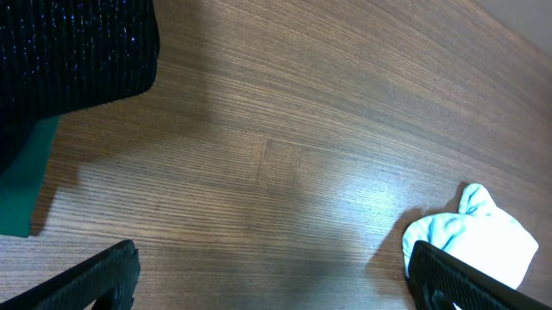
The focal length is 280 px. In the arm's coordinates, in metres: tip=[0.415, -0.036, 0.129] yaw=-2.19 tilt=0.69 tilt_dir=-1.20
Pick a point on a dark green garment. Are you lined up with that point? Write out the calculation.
Dark green garment: pixel (21, 176)
Spot straight below the gripper: (201, 213)
Offset right in the image ≈ -0.110 m
Offset up in the image ≈ 0.027 m
Image right, in the arm's axes = (cos(yaw), sin(yaw)) = (cos(-2.19), sin(-2.19)) = (-0.580, -0.814)
Image up, in the arm's axes = (-sin(yaw), cos(yaw)) = (0.814, -0.580)
Move = offset right * image right + offset up * image up = -0.110 * (-0.580, -0.814) + 0.027 * (0.814, -0.580) = (0.086, 0.074) m
New position = tip + move = (0.415, -0.036) + (0.086, 0.074) = (0.501, 0.038) m
Distance to move = sqrt(0.086^2 + 0.074^2) = 0.113 m
Lined up (within 0.02 m)? 0.113 >= 0.02, so no
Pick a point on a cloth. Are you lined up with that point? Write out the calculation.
Cloth: pixel (478, 233)
Spot straight below the gripper: (201, 213)
Offset right in the image ≈ 0.318 m
Offset up in the image ≈ -0.031 m
Image right, in the arm's axes = (cos(yaw), sin(yaw)) = (cos(-2.19), sin(-2.19)) = (-0.580, -0.814)
Image up, in the arm's axes = (-sin(yaw), cos(yaw)) = (0.814, -0.580)
Move = offset right * image right + offset up * image up = 0.318 * (-0.580, -0.814) + (-0.031) * (0.814, -0.580) = (-0.210, -0.241) m
New position = tip + move = (0.415, -0.036) + (-0.210, -0.241) = (0.205, -0.277) m
Distance to move = sqrt((-0.210)^2 + (-0.241)^2) = 0.320 m
Lined up (within 0.02 m)? 0.320 >= 0.02, so no
